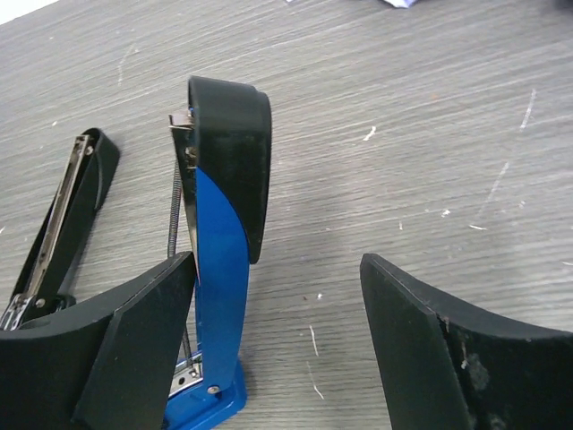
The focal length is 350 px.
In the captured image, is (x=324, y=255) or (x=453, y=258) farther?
(x=324, y=255)

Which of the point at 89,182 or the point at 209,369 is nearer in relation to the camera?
the point at 209,369

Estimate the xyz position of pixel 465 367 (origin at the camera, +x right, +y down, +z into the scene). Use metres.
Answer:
(0.035, 0.028, 0.066)

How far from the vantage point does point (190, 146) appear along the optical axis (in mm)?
114

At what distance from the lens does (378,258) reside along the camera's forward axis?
13.5 centimetres

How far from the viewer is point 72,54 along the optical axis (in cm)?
39.3

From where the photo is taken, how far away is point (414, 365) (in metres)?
0.09

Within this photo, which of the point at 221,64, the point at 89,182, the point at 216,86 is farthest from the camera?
the point at 221,64

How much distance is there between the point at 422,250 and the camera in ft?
0.65

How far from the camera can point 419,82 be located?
23.7 cm

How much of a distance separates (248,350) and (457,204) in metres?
0.15

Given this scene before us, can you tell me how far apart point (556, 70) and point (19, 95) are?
504 mm

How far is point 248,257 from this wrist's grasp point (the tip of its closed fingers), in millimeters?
26

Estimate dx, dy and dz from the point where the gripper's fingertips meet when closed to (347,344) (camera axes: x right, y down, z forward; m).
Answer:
(0.038, 0.051, 0.042)

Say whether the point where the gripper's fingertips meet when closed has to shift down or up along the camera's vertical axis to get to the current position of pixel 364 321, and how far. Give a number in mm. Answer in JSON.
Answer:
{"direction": "down", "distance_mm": 38}

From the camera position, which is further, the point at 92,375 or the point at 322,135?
the point at 322,135

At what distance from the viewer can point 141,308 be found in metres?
0.10

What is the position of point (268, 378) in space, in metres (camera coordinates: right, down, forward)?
(-0.008, 0.090, 0.199)

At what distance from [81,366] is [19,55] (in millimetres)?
519

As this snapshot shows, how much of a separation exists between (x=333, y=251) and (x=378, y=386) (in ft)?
0.25

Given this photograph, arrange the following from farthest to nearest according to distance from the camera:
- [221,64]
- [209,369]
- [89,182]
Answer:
[221,64]
[89,182]
[209,369]

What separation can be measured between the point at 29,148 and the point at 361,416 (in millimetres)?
387

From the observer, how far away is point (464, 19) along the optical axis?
0.24 metres

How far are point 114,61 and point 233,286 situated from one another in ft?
1.10

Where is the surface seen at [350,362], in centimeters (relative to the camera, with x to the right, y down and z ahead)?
(3.7, 7.7, 18.8)

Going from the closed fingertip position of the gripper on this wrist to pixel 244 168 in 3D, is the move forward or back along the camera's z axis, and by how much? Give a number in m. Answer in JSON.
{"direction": "back", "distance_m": 0.040}

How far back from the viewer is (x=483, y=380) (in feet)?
0.20
